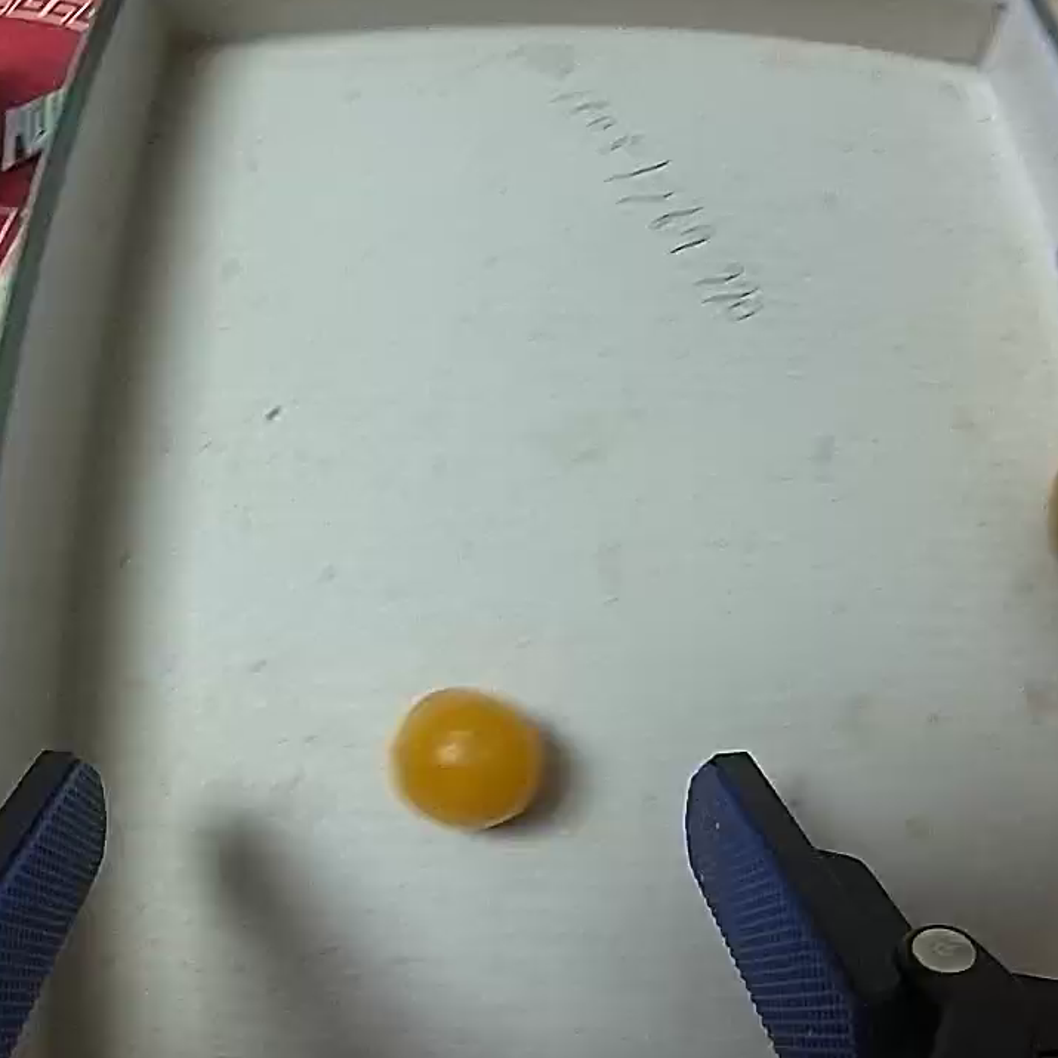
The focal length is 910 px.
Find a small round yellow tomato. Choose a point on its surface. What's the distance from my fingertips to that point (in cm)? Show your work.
Where the fingertips would meet: pixel (391, 756), depth ~ 13.1 cm
Small round yellow tomato: pixel (462, 747), depth ~ 12.2 cm
Forward = object depth - fingertip depth = 12.2 - 13.1 = -0.9 cm
Right of the fingertips ~ 1.0 cm
Down from the fingertips ~ -0.3 cm
Distance = sqrt(forward**2 + right**2 + down**2) = sqrt((-0.9)**2 + 1.0**2 + (-0.3)**2) = 1.4 cm
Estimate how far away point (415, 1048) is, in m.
0.126
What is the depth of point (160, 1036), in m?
0.130
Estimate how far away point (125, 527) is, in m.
0.157
